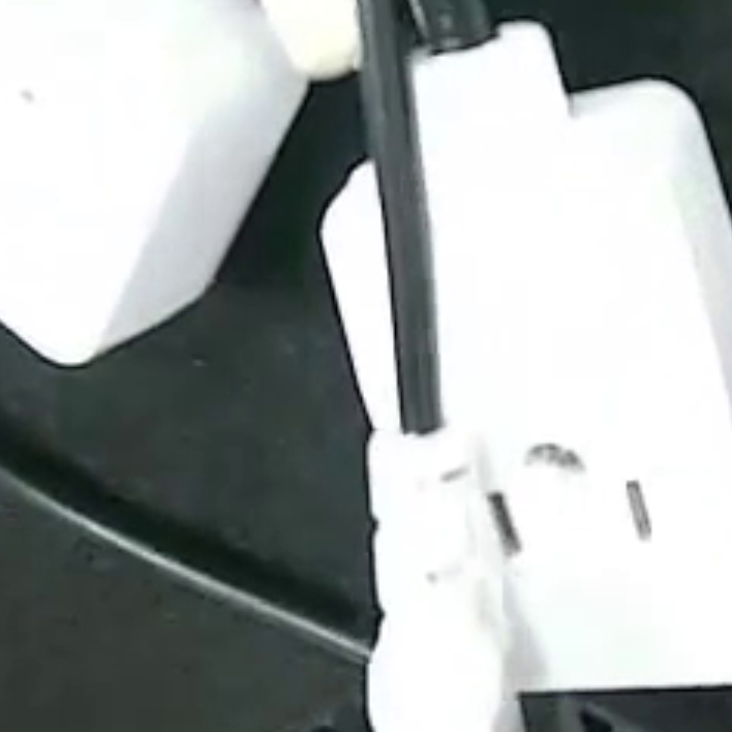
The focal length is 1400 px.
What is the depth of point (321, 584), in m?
0.16
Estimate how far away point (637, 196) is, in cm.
10.4
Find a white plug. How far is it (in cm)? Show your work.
Location: (603, 361)
Edges: (535, 27), (662, 685)
Size in pixels = sqrt((662 - 535)**2 + (685 - 27)**2) = 670 px
Physical size ~ 5.7 cm
Distance from the camera = focal length * physical size / size in pixels = 1400 * 5.7 / 670 = 11.9 cm
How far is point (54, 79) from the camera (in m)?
0.10
